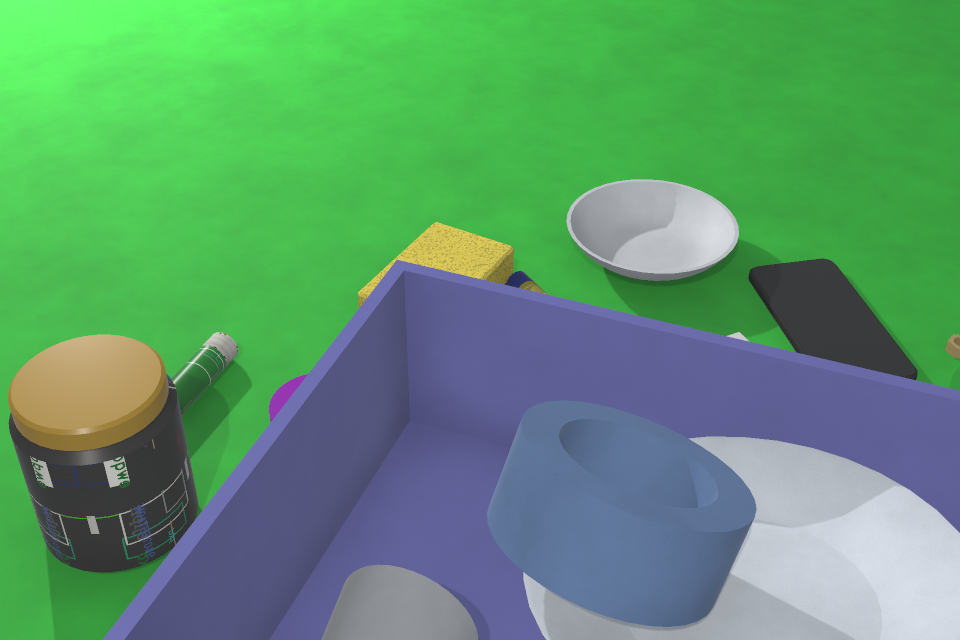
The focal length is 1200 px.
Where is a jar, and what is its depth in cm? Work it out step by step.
Pixel: (103, 452)
Edges: (70, 339), (140, 564)
Size in the image = √((140 - 70)² + (564 - 339)²) = 236 px
Physical size ≈ 13.0 cm
Distance from the camera = focal length × physical size / size in the image = 1200 × 13.0 / 236 = 66.1 cm
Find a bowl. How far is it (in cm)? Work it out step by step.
Pixel: (652, 229)
Edges: (568, 230), (738, 230)
Size in the image = 738 - 568 = 170 px
Physical size ≈ 12.7 cm
Distance from the camera = focal length × physical size / size in the image = 1200 × 12.7 / 170 = 89.6 cm
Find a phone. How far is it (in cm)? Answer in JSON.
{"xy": [828, 316], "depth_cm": 84.6}
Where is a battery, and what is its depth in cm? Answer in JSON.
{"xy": [203, 368], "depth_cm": 78.1}
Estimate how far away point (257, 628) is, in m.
0.613
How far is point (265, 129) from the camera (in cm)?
107.0
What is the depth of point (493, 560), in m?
0.675
